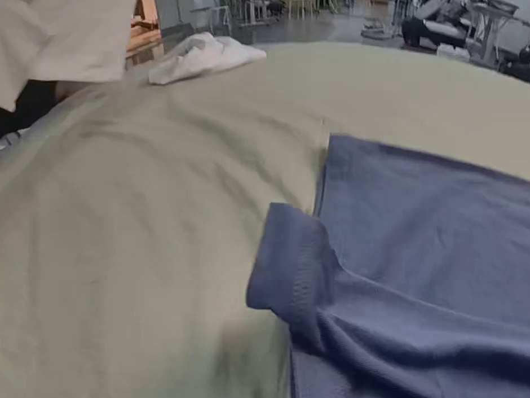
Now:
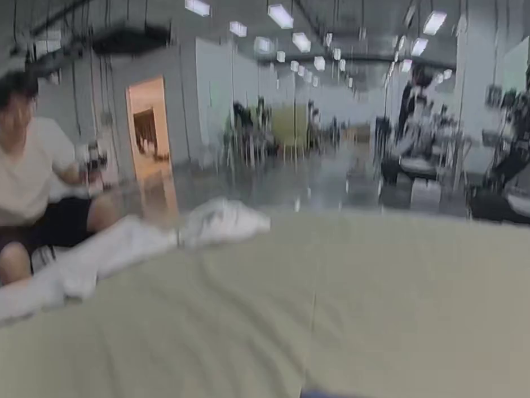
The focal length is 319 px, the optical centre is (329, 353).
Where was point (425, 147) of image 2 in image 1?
[453, 15]
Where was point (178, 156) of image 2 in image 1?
[167, 21]
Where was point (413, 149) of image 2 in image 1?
[440, 15]
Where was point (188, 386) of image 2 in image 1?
[122, 245]
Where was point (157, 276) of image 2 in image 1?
[115, 119]
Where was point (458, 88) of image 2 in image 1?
out of view
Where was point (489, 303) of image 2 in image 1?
out of view
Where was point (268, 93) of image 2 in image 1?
out of view
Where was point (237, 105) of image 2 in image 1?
out of view
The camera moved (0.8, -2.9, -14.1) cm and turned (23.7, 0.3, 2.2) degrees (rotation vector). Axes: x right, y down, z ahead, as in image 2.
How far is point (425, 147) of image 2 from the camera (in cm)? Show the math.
In image 1: (453, 15)
Lens distortion: too large to triangulate
Depth by eye ≈ 346.1 cm
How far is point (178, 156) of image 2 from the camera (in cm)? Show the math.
In image 1: (167, 21)
Lens distortion: too large to triangulate
Depth by eye ≈ 534.4 cm
